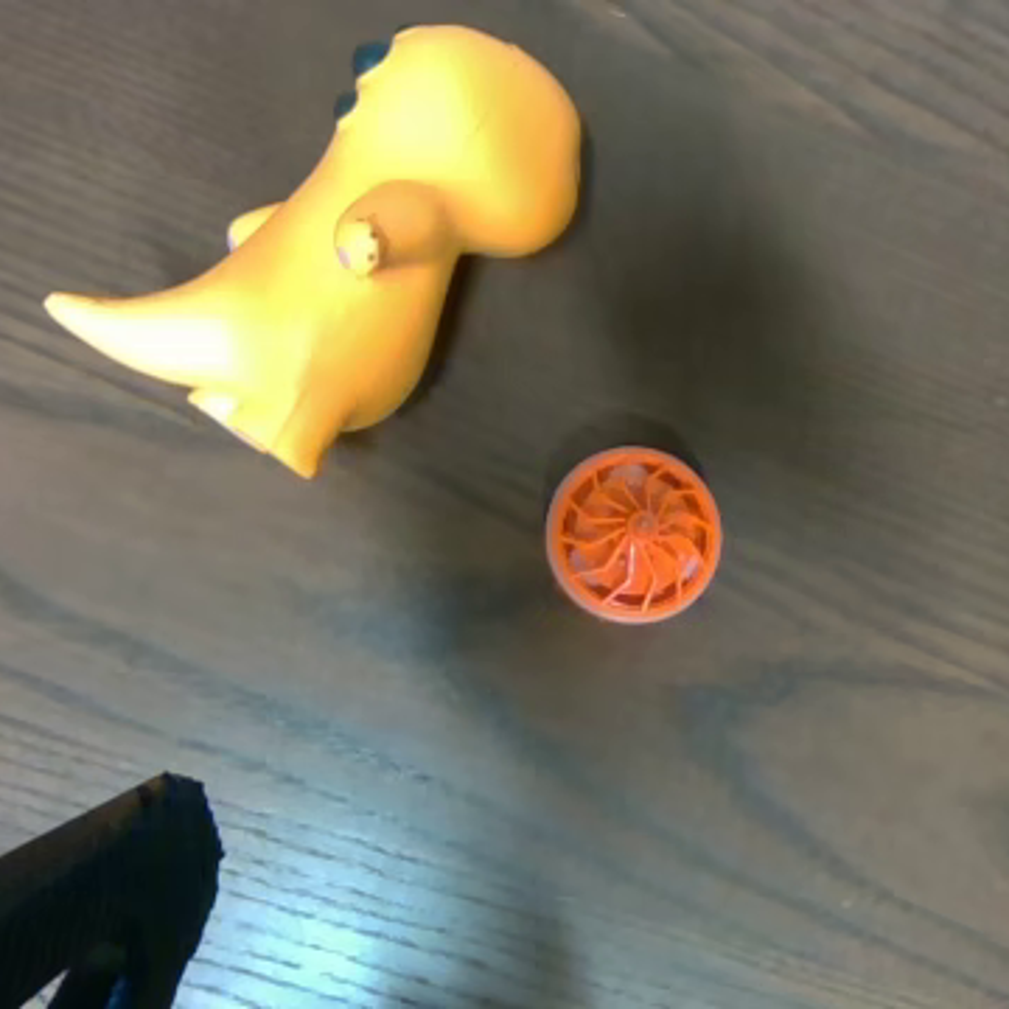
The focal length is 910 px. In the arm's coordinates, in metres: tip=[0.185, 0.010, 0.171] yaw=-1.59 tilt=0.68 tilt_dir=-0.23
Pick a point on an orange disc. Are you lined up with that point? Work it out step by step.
Orange disc: at (634, 533)
Going straight down, the gripper lands at: (526, 738)
Gap right in the picture ≈ 0.027 m
Gap up in the picture ≈ 0.058 m
Picture right, in the arm's axes = (cos(yaw), sin(yaw)) = (cos(-1.59), sin(-1.59)) = (-0.019, -1.000)
Picture up, in the arm's axes = (-sin(yaw), cos(yaw)) = (1.000, -0.019)
Move = gap right × picture right + gap up × picture up = 0.027 × (-0.019, -1.000) + 0.058 × (1.000, -0.019) = (0.057, -0.028) m
New position = tip + move = (0.185, 0.010) + (0.057, -0.028) = (0.242, -0.018) m
Distance to move = √(0.057² + (-0.028)²) = 0.064 m
Lined up (within 0.02 m)? 0.064 ≥ 0.02, so no
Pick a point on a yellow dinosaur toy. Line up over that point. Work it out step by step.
Yellow dinosaur toy: at (292, 334)
Going straight down, the gripper lands at: (526, 738)
Gap right in the picture ≈ -0.064 m
Gap up in the picture ≈ 0.099 m
Picture right, in the arm's axes = (cos(yaw), sin(yaw)) = (cos(-1.59), sin(-1.59)) = (-0.019, -1.000)
Picture up, in the arm's axes = (-sin(yaw), cos(yaw)) = (1.000, -0.019)
Move = gap right × picture right + gap up × picture up = -0.064 × (-0.019, -1.000) + 0.099 × (1.000, -0.019) = (0.100, 0.062) m
New position = tip + move = (0.185, 0.010) + (0.100, 0.062) = (0.285, 0.072) m
Distance to move = √(0.100² + 0.062²) = 0.118 m
Already lined up (within 0.02 m)? 0.118 ≥ 0.02, so no
